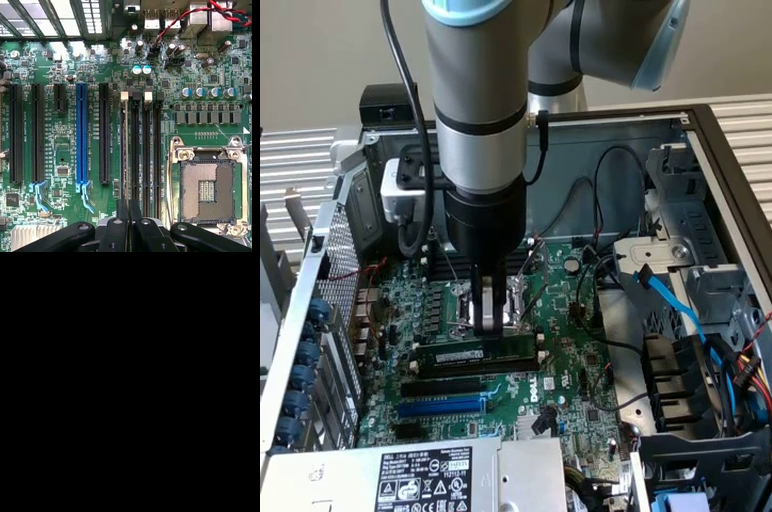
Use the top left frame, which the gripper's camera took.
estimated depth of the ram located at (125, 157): 7.4 inches
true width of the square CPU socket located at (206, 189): 1.9 inches
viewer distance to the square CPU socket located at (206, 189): 7.6 inches
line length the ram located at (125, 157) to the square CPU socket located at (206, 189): 3.2 inches
